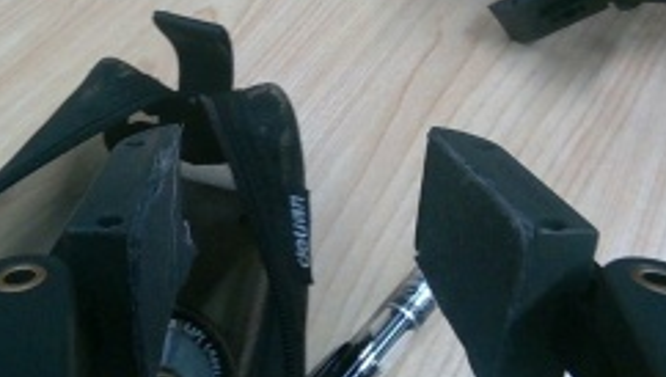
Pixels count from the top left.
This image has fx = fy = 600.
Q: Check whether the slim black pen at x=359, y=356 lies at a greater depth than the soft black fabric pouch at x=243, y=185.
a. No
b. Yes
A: b. Yes
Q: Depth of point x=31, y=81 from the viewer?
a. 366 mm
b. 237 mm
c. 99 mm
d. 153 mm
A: b. 237 mm
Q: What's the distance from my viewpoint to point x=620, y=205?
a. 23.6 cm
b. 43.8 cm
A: a. 23.6 cm
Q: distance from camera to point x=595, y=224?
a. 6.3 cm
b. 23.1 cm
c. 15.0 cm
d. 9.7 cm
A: b. 23.1 cm
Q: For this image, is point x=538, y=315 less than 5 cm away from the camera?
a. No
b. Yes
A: a. No
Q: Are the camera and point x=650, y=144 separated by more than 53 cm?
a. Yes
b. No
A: b. No
